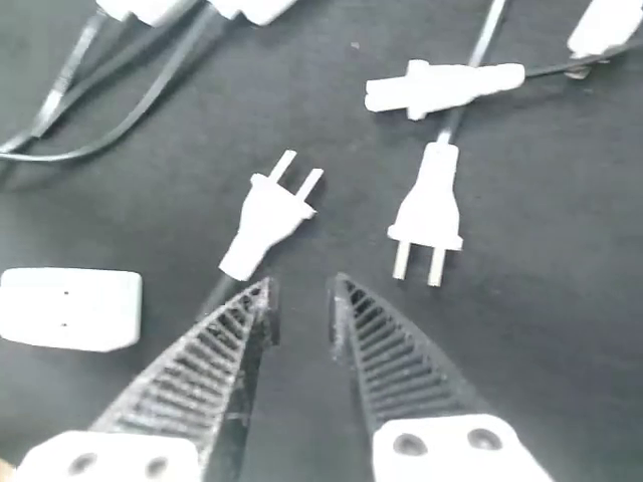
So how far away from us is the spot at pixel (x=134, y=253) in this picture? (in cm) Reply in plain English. In this image, the depth of the spot at pixel (x=134, y=253) is roughly 19.2 cm.
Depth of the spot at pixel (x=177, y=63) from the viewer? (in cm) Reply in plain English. The spot at pixel (x=177, y=63) is at a depth of 19.5 cm.
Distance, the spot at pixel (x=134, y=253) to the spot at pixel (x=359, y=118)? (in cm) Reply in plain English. The distance from the spot at pixel (x=134, y=253) to the spot at pixel (x=359, y=118) is 10.8 cm.
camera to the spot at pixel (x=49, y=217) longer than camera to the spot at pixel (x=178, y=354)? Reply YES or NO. YES.
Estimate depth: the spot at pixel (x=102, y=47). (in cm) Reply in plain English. From the look of it, the spot at pixel (x=102, y=47) is 20.2 cm from the camera.
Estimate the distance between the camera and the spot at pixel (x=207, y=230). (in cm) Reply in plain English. The camera sees the spot at pixel (x=207, y=230) at a depth of 18.7 cm.
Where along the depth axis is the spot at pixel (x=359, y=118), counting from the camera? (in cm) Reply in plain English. Seen from the camera, the spot at pixel (x=359, y=118) lies at a depth of 18.0 cm.
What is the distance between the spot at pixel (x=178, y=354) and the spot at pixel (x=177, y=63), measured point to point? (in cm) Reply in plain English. The 3D distance between the spot at pixel (x=178, y=354) and the spot at pixel (x=177, y=63) comes to 14.3 cm.
